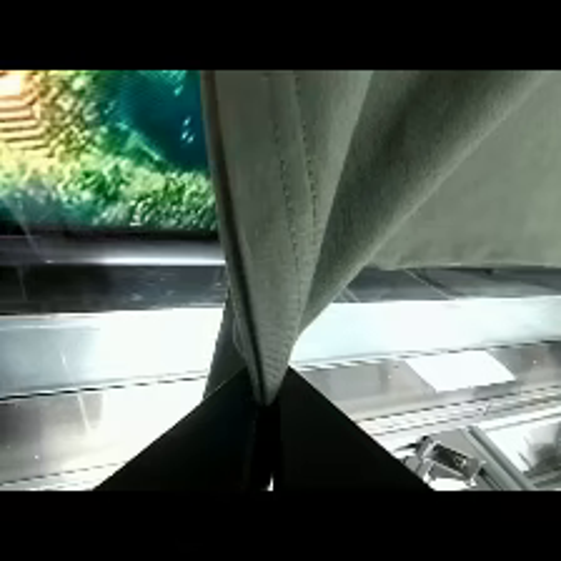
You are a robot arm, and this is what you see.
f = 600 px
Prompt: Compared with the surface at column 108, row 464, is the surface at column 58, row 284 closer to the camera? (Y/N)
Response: Y

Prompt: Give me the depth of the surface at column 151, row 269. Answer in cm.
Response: 24.0 cm

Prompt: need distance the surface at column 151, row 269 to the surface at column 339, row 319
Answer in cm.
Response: 10.7 cm

